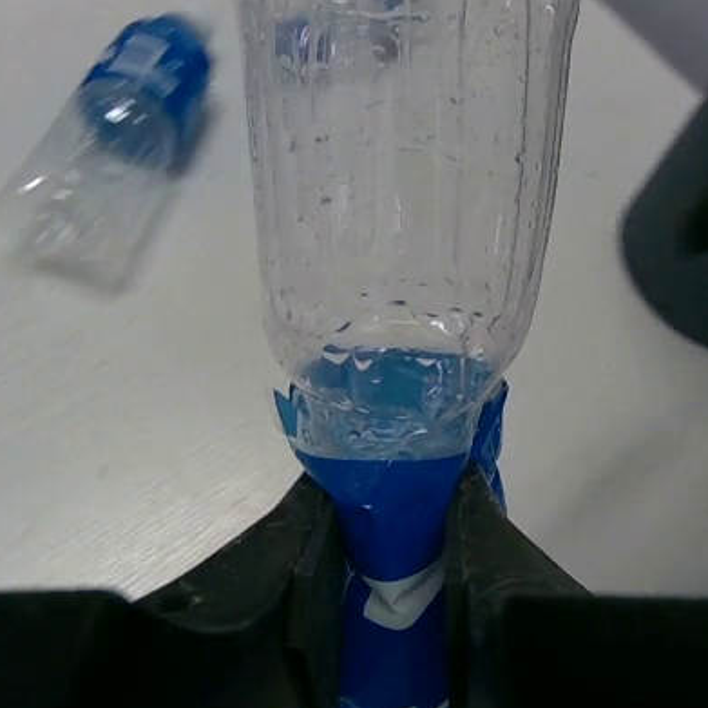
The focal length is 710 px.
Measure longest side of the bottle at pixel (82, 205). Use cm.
16.9

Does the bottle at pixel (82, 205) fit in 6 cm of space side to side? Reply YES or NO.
NO.

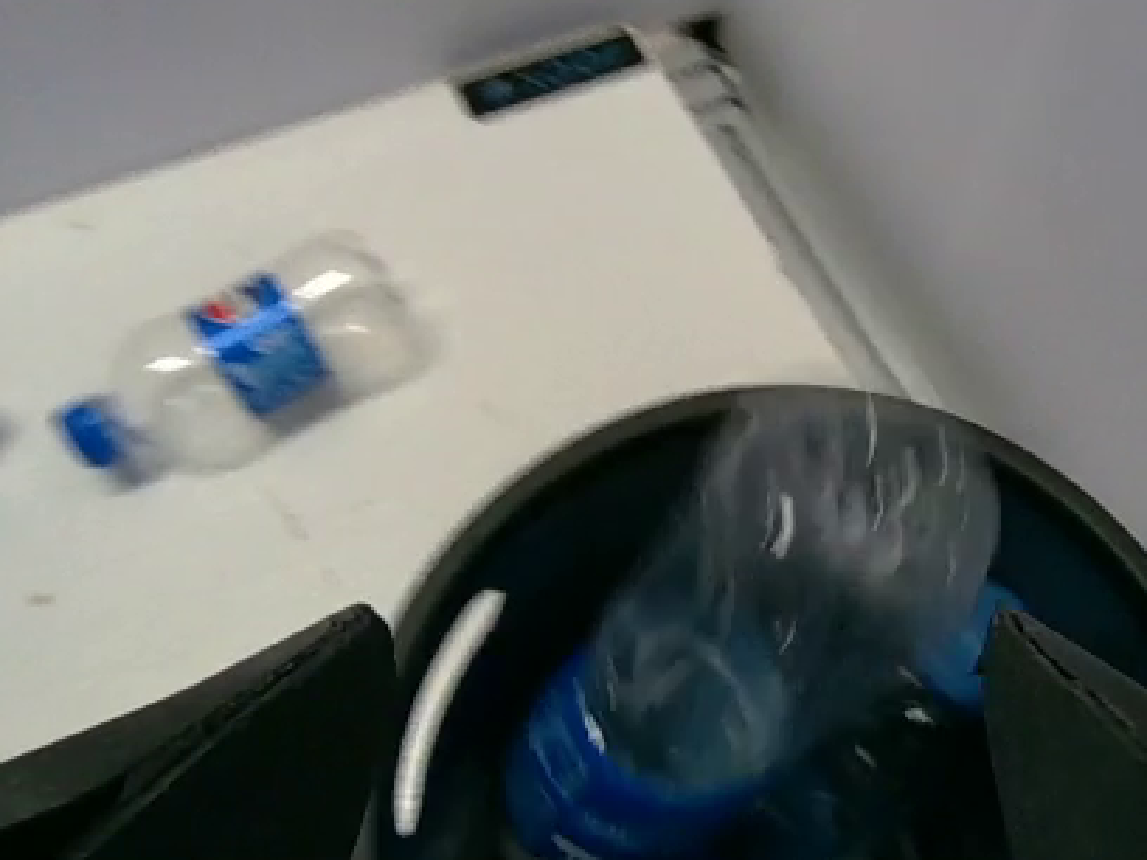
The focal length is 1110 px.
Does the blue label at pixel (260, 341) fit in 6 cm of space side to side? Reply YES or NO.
YES.

